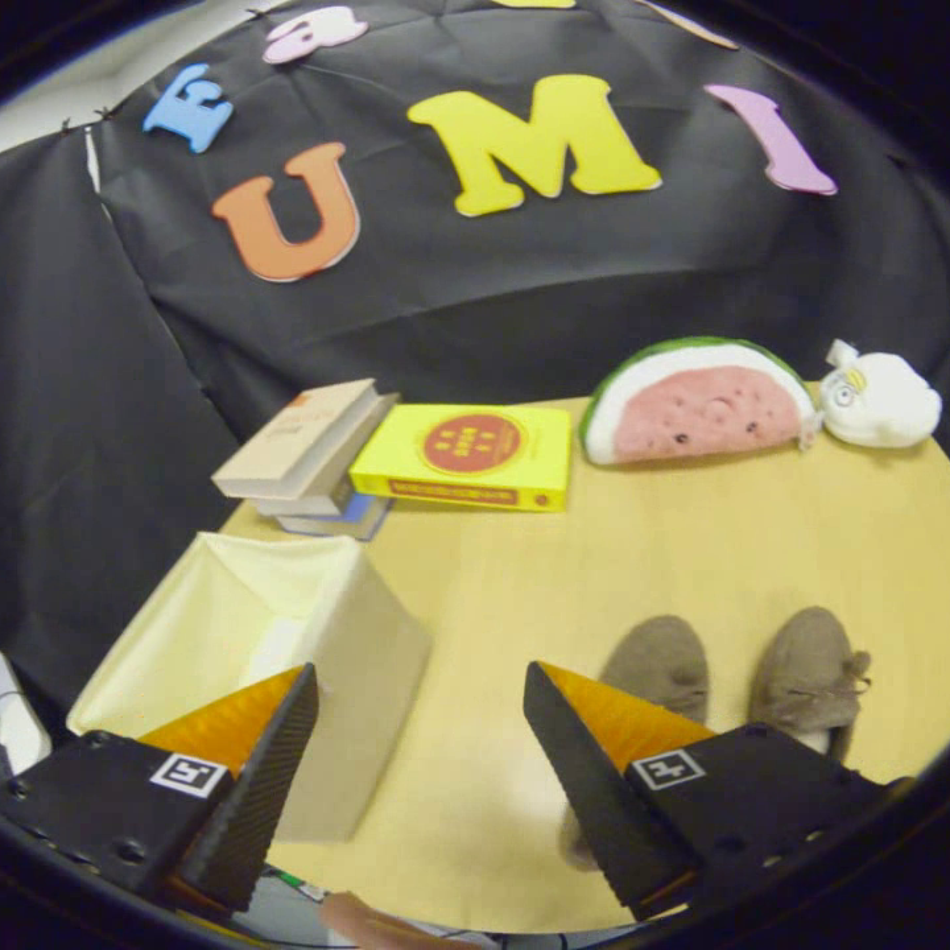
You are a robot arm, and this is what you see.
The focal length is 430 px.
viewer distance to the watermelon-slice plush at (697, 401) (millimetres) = 404
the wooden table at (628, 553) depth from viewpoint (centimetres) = 39
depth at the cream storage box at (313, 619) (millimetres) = 247
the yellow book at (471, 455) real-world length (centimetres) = 27
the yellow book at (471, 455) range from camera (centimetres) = 52
